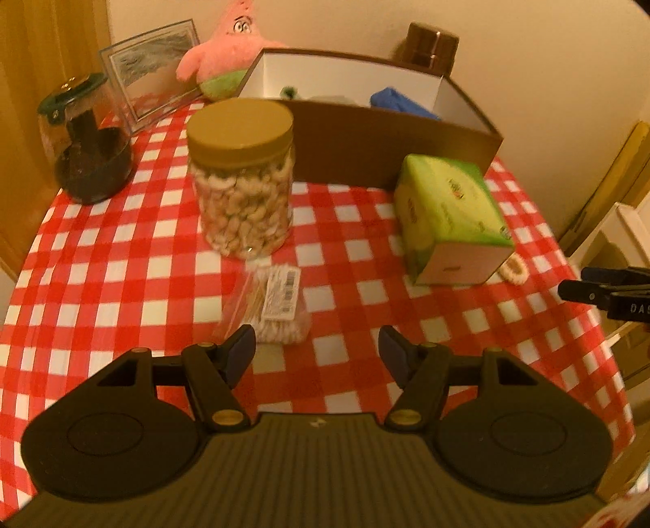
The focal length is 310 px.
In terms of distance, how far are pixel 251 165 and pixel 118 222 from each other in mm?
225

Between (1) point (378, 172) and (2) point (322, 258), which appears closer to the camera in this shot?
(2) point (322, 258)

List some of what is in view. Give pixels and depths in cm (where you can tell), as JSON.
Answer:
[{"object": "dark glass jar", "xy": [87, 150]}, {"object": "blue cloth", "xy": [400, 104], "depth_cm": 42.5}, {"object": "yellow lid", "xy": [240, 132], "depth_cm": 22.1}, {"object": "white fluffy ring", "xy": [514, 270]}, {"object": "brown box", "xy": [366, 138], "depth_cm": 33.4}, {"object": "pink star plush", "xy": [228, 57], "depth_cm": 43.1}]

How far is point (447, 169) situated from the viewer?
0.310 m

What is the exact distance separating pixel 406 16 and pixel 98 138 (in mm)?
652

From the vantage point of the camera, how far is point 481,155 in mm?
343

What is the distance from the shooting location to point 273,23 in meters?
0.495

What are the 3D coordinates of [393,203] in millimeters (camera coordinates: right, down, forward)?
(99, -72, 388)

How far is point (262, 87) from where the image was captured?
1.604 feet

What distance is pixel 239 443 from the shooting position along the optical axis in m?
0.050

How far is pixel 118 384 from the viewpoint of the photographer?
71 millimetres

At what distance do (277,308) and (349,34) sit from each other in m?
0.614

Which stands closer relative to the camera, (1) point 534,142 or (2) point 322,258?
(2) point 322,258

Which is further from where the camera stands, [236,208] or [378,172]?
[378,172]

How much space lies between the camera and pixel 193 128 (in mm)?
221

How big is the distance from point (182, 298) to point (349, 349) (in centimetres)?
16.9

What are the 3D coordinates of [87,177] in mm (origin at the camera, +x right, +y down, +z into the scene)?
(-292, -102, 294)

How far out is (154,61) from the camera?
40.8 centimetres
